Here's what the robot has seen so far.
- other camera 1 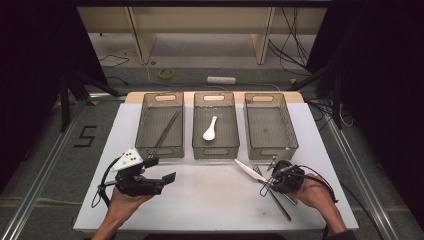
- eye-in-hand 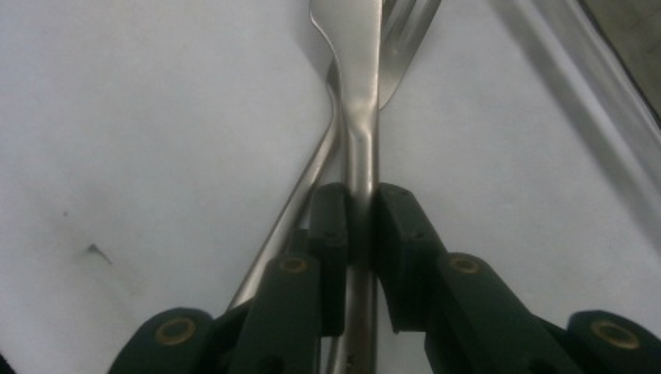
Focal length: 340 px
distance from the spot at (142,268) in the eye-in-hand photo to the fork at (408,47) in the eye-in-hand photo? Approximately 117 millimeters
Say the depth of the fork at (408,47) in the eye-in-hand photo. Approximately 113 millimeters
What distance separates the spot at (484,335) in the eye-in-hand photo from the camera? Approximately 48 millimeters
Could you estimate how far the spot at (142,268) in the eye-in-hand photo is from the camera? Approximately 116 millimeters
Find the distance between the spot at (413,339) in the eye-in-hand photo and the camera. Approximately 114 millimeters
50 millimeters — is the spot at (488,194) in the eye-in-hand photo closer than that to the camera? No
